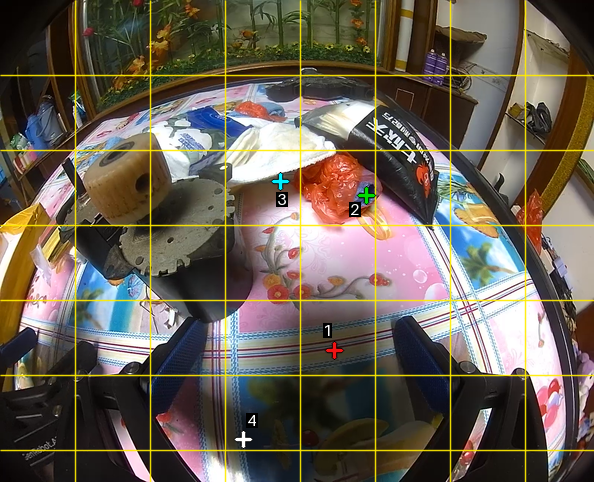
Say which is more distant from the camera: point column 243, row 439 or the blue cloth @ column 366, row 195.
the blue cloth @ column 366, row 195
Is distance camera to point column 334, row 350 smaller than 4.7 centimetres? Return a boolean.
false
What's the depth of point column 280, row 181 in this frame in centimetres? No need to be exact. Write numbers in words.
eighteen centimetres
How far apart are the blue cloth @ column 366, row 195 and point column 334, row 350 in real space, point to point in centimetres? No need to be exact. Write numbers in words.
ten centimetres
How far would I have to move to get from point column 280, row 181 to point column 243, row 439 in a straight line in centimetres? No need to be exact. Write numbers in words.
eighteen centimetres
